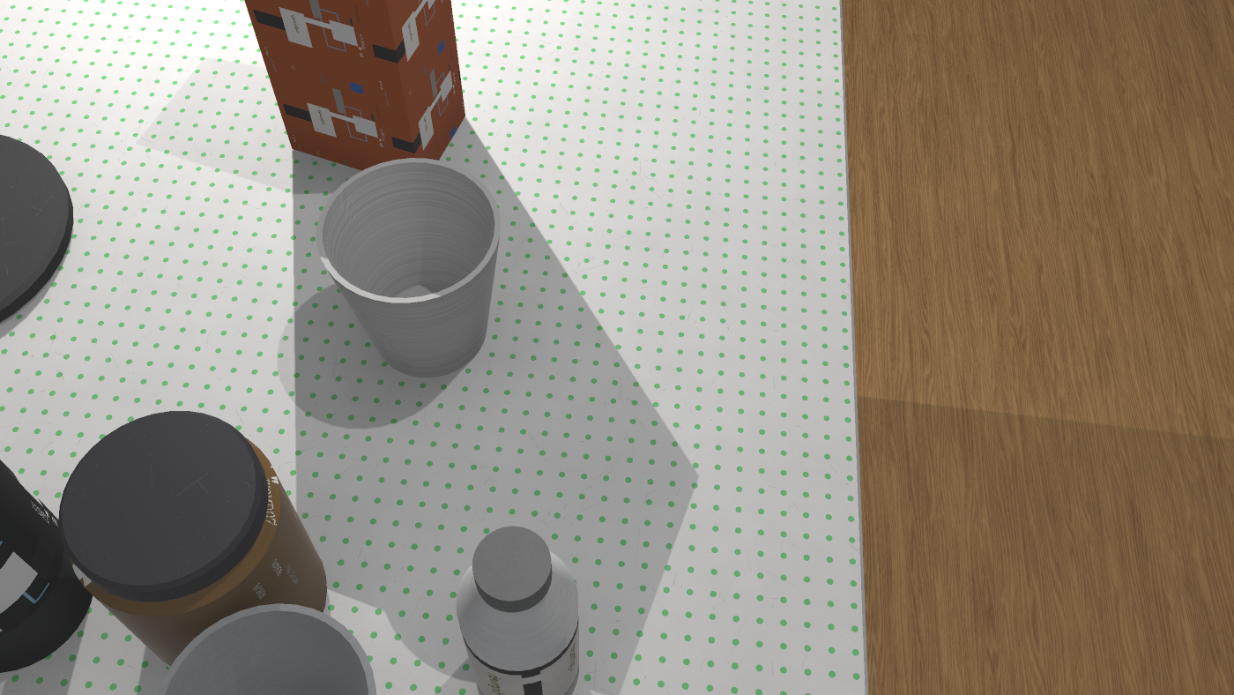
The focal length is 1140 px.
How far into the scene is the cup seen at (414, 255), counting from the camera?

25.3 inches.

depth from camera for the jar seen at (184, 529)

17.6 inches.

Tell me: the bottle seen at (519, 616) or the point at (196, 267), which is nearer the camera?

The bottle seen at (519, 616).

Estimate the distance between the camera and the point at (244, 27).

30.5 inches.

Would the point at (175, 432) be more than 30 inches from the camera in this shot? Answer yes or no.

No.

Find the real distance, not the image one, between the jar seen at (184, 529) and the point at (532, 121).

15.0 inches.

